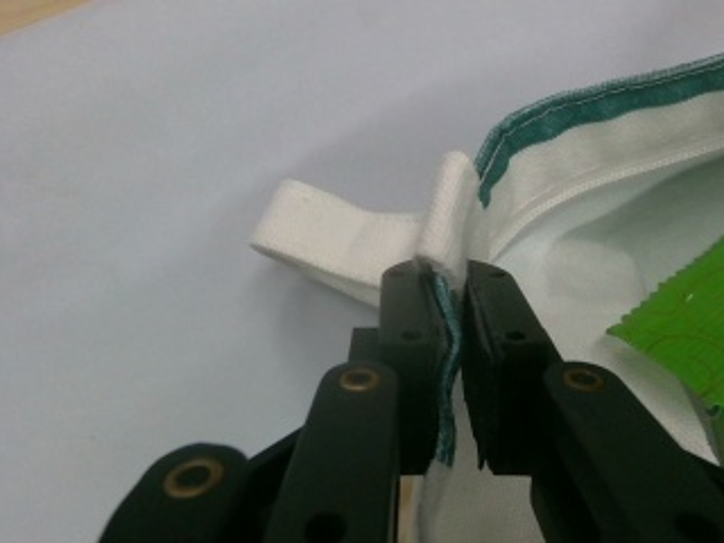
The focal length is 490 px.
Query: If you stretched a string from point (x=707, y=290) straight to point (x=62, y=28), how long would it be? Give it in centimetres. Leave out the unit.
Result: 25.3
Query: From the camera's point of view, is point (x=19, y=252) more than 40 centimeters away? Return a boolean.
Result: False
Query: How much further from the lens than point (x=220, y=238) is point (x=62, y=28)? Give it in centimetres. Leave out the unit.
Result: 2.9
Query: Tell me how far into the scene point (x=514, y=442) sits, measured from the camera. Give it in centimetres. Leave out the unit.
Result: 7.6
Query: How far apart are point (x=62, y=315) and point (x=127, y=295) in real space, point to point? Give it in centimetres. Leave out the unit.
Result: 2.3
